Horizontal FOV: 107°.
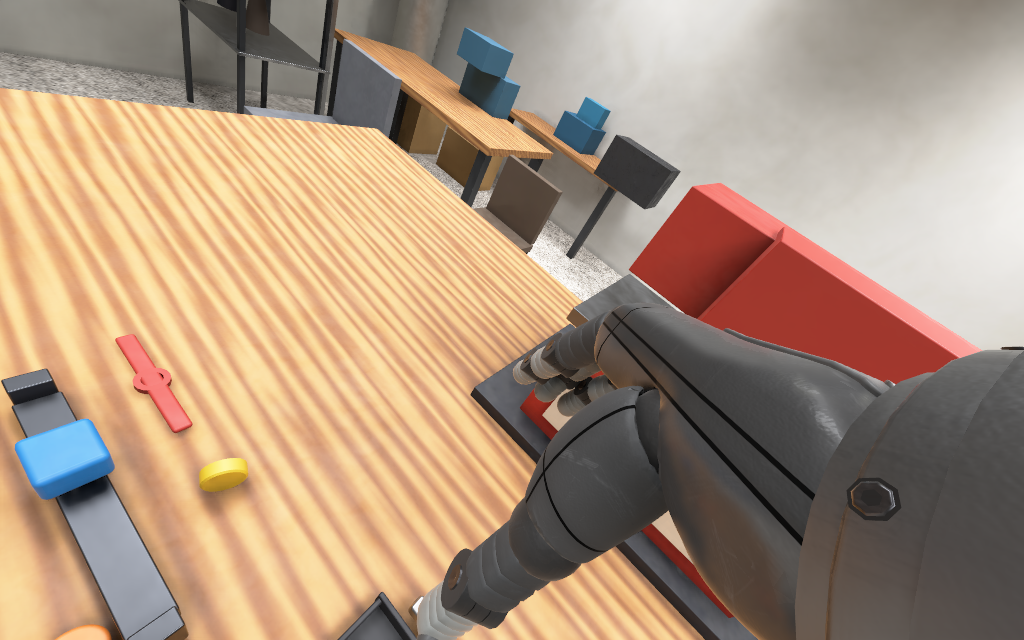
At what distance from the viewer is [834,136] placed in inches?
94.30

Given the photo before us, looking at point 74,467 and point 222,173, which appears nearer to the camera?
point 74,467

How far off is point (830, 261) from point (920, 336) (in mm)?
111

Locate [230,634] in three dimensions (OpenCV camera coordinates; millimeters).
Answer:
(-268, 299, 361)

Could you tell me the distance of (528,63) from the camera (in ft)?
11.05

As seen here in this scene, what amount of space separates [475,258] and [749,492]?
102.4 centimetres

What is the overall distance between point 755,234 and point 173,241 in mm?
892

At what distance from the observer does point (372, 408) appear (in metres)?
0.59

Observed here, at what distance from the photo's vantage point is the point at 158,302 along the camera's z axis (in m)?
0.57

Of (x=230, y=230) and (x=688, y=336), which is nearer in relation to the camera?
(x=688, y=336)

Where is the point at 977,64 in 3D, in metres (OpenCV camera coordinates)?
(2.458, -1.349, 2.006)

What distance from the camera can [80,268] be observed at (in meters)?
0.55

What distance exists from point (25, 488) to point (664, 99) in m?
3.49

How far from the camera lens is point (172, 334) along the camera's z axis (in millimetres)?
541

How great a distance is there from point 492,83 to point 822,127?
2.13m

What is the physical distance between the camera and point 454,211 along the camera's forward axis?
1196 mm

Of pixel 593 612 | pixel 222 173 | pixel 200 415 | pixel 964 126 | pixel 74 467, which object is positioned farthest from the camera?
pixel 964 126

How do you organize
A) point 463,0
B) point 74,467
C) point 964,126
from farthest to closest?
point 463,0
point 964,126
point 74,467

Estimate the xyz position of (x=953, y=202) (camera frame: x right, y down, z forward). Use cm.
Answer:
(255.1, -67.9, 219.4)

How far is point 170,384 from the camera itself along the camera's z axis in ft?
1.62

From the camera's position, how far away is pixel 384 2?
126.87 inches

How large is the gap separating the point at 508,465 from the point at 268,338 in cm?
43.4

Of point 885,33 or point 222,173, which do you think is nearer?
point 222,173
